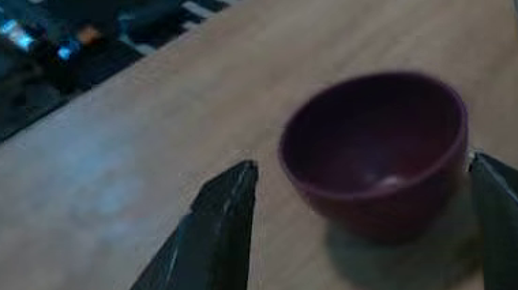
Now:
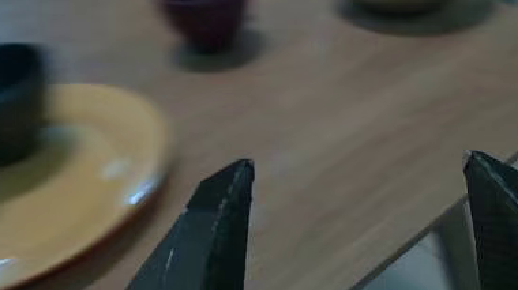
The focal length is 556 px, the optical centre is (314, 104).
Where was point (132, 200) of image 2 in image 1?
out of view
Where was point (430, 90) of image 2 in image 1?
out of view
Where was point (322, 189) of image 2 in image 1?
out of view
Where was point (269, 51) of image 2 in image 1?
hidden
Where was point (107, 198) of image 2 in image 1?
out of view
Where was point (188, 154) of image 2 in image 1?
out of view
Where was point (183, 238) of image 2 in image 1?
on the gripper
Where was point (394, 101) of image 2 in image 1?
out of view
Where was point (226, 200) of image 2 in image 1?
on the gripper
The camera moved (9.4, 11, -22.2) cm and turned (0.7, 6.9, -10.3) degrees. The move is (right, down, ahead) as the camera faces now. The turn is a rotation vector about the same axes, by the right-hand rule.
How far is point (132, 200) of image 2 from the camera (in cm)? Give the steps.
In image 1: out of view, so can't triangulate
Estimated depth ≈ 35.4 cm
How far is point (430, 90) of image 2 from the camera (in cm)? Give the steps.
In image 1: out of view, so can't triangulate
Estimated depth ≈ 45.4 cm
